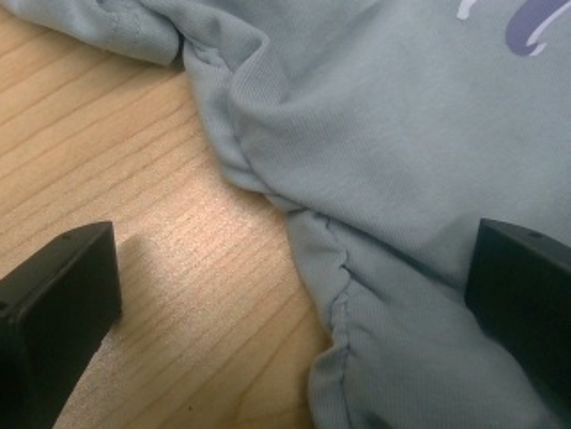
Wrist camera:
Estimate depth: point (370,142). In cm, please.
roughly 9cm
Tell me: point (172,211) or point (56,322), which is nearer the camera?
point (56,322)
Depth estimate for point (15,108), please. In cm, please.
roughly 11cm
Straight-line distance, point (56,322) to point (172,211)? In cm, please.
roughly 5cm
